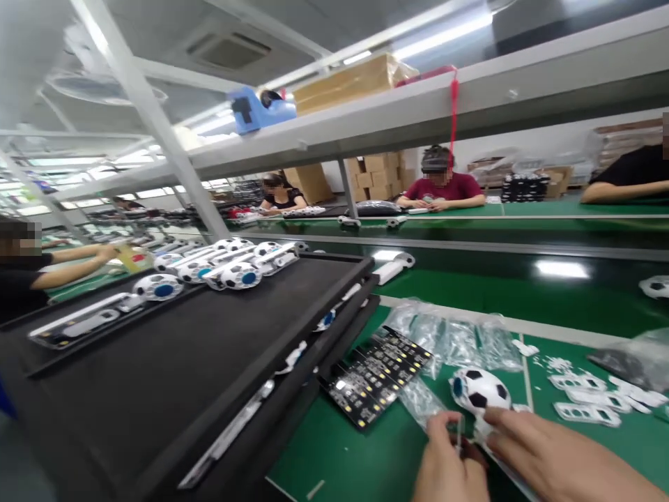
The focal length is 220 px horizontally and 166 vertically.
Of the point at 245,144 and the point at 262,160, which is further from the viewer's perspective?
the point at 262,160

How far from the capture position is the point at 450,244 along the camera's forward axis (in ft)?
3.612

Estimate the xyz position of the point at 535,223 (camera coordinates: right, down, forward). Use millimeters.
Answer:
(1220, -220, 1216)

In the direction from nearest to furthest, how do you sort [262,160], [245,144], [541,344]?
[541,344]
[245,144]
[262,160]

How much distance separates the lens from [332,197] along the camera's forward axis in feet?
19.730

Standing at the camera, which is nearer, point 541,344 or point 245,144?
point 541,344

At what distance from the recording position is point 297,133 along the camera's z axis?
408mm

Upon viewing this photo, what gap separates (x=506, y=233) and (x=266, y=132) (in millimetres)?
1656

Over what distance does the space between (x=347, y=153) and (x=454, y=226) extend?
0.948 metres

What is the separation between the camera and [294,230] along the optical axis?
2434 mm

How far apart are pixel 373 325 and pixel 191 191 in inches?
26.82

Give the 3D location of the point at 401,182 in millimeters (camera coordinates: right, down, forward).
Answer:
(1706, -2308, 5360)

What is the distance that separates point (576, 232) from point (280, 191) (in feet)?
7.377

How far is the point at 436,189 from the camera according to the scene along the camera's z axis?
1433mm

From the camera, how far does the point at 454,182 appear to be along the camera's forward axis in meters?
1.353

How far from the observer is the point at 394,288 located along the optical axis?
638mm

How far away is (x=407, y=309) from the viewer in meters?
0.450

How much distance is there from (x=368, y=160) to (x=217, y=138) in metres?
4.669

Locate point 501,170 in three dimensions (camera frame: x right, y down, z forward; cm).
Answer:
(448.1, -287.4, 541.1)

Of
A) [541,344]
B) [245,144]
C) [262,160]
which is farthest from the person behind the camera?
[262,160]

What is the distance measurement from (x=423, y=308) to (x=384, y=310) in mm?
86

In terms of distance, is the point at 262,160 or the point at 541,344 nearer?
the point at 541,344

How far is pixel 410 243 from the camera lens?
3.752 ft
